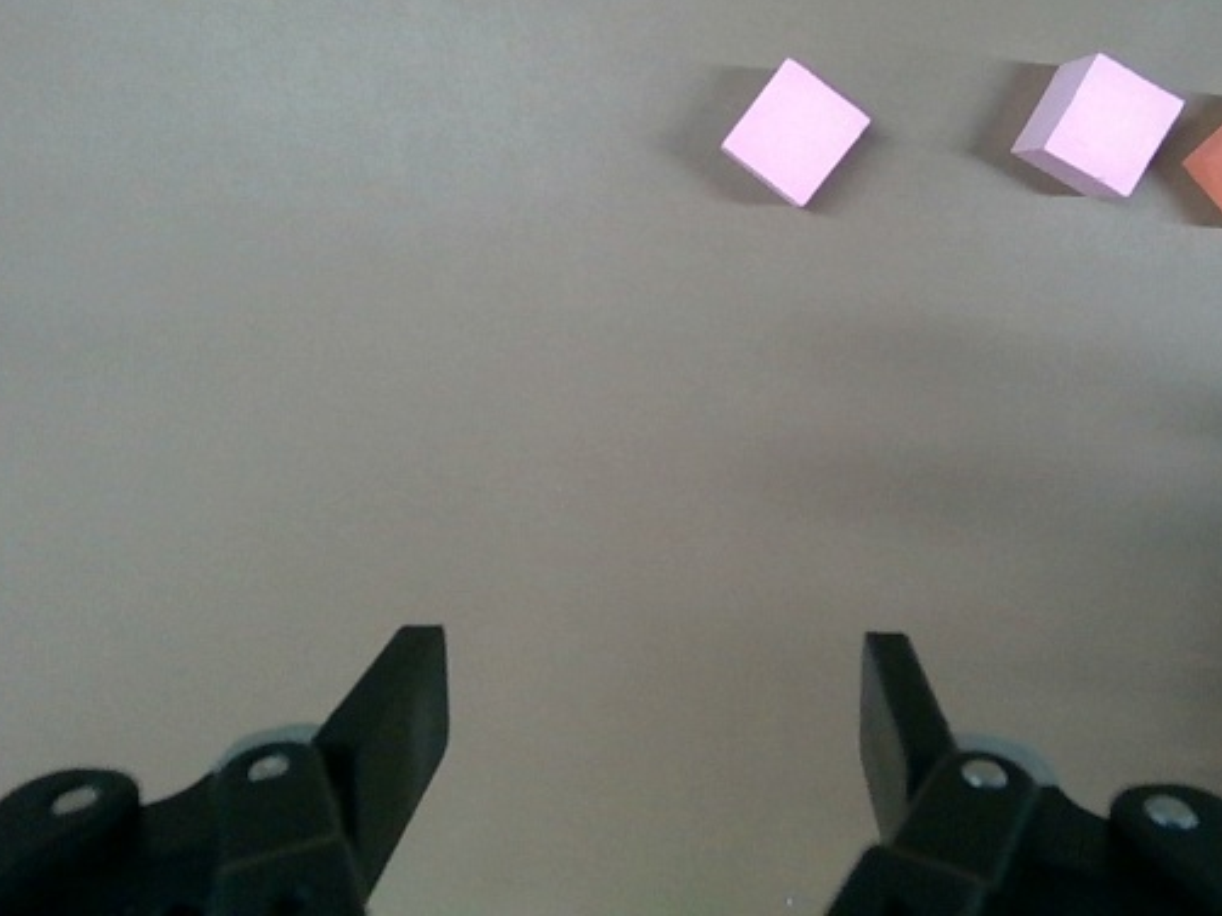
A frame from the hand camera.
- Someone behind the camera has a finger on the pink block at (798,127). Should I tell them to slide it right or left to reach the purple block at (1101,120)?
= right
- From the camera's view, can you rule out the pink block at (798,127) being to the right of the purple block at (1101,120)?
= yes
